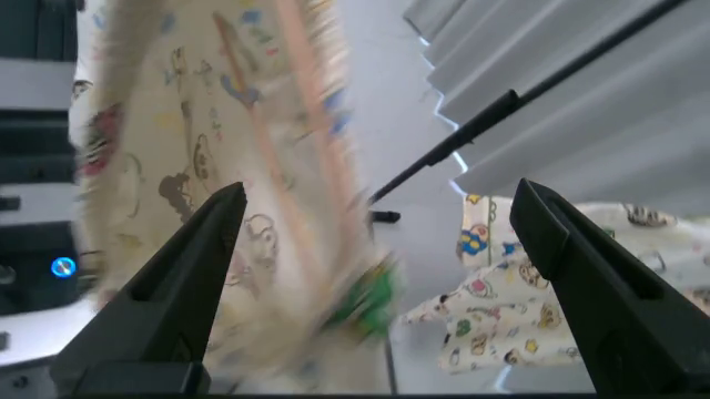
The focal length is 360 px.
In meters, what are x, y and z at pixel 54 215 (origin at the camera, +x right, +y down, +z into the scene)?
(-0.253, 0.014, 0.298)

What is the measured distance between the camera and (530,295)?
1.772ft

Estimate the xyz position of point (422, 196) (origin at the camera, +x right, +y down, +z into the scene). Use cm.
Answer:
(28.5, -1.2, 147.8)

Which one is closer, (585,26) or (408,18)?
(585,26)

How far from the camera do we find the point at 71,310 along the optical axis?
0.911 feet

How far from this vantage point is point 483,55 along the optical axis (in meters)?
1.463

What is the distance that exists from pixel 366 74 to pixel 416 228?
0.704 m

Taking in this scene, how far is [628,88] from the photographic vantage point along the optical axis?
3.347ft

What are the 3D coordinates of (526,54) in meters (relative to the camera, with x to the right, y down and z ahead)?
(0.636, -0.531, 1.300)

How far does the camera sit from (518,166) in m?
1.350

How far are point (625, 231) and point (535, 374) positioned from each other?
3.429ft

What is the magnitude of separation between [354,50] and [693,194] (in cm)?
127.4

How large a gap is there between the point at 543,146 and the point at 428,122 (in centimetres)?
51.9

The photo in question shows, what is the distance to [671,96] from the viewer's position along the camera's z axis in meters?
0.936

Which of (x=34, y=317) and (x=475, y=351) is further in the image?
(x=475, y=351)

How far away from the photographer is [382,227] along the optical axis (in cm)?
133.0

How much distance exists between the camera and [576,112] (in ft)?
3.788

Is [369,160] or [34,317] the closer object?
[34,317]

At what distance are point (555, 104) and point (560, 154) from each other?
17.4 centimetres

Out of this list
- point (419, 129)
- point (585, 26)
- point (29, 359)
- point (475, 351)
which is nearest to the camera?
point (29, 359)

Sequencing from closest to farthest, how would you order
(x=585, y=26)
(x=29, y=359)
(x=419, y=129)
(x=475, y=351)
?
(x=29, y=359) → (x=475, y=351) → (x=585, y=26) → (x=419, y=129)

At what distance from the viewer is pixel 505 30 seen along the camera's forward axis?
4.457 feet

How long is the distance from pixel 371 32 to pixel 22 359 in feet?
5.556
